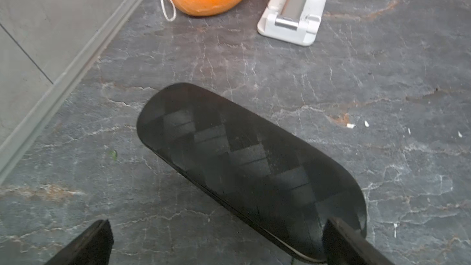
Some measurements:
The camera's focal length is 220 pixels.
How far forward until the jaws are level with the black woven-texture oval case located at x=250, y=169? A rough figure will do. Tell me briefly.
5 cm in the pointing direction.
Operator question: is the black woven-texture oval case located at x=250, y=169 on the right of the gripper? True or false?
True.
